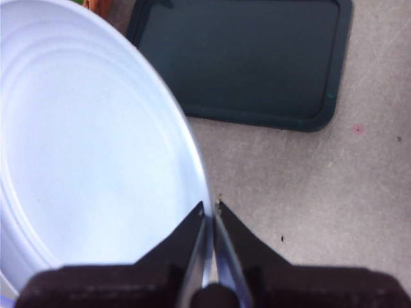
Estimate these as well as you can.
> Tell me the distance from the viewpoint to the blue plate @ (90,141). In cm, please. Number only.
17.3
> the depth at the spot at pixel (18,218) in cm? Number only.
20.8
> Estimate how far from the lens the spot at pixel (396,94) is. In cm, please. Number only.
29.0
